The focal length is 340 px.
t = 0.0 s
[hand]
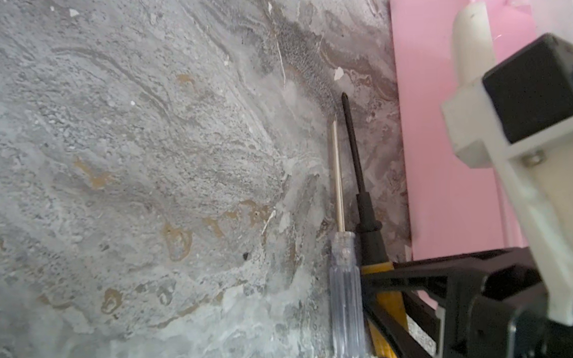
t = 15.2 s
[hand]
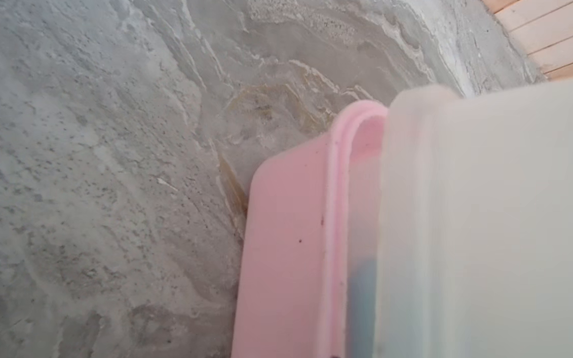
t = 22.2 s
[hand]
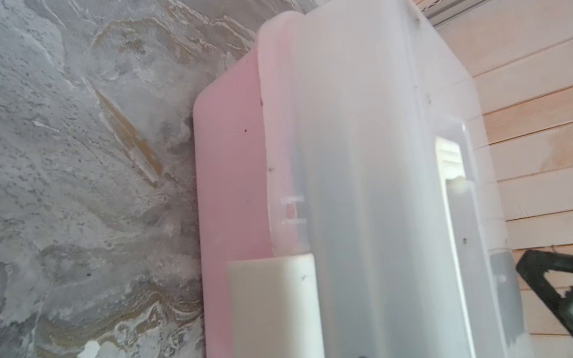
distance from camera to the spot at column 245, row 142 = 15.7 centimetres
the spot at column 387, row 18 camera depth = 12.5 centimetres
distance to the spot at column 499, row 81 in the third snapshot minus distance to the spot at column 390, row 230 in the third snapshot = 52.9 centimetres
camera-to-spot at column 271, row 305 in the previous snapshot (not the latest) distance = 13.9 centimetres
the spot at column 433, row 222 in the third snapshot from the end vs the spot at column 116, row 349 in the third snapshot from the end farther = the spot at column 433, row 222 in the third snapshot from the end
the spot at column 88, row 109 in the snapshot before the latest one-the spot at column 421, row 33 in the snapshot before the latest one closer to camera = the spot at column 88, row 109 in the snapshot before the latest one
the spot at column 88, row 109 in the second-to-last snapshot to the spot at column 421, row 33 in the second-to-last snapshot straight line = 27.6 centimetres
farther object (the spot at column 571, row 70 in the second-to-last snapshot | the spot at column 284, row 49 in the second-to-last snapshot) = the spot at column 571, row 70 in the second-to-last snapshot
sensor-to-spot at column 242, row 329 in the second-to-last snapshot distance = 15.1 centimetres
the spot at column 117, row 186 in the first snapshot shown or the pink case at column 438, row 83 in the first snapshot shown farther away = the pink case at column 438, row 83 in the first snapshot shown
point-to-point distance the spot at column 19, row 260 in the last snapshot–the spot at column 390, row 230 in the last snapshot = 14.0 centimetres
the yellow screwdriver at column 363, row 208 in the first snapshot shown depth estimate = 21.7 centimetres
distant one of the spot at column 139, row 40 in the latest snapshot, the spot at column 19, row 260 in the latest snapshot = the spot at column 139, row 40 in the latest snapshot
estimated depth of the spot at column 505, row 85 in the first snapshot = 13.2 centimetres
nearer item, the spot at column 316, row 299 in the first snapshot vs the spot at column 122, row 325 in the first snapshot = the spot at column 122, row 325 in the first snapshot
